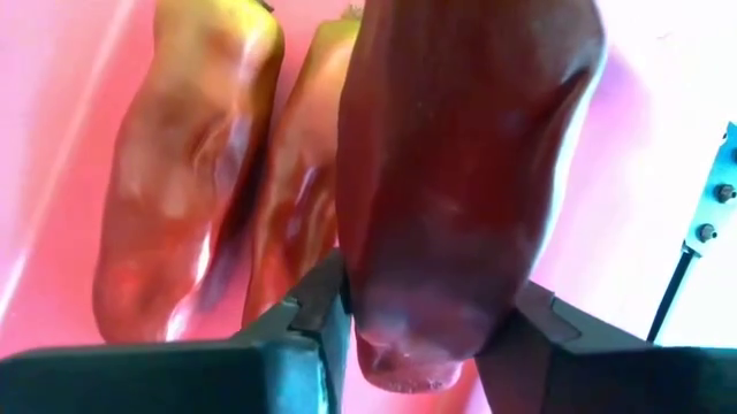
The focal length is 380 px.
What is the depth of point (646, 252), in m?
0.129
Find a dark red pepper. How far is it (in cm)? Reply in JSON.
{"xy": [454, 173], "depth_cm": 6.3}
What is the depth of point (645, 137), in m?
0.136
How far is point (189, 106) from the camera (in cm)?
9.9
